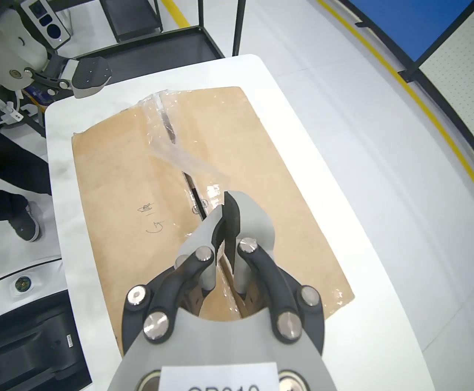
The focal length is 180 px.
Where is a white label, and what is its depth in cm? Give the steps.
Pixel: (242, 376)
Endpoints: (160, 376), (278, 376)
Apparent size = 278 − 160 = 118 px
Real size ≈ 3.5 cm
Distance from the camera = focal length × real size ÷ apparent size = 180 × 3.5 ÷ 118 = 5.3 cm
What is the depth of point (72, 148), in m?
0.211
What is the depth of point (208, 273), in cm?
8.5
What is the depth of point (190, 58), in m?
0.736
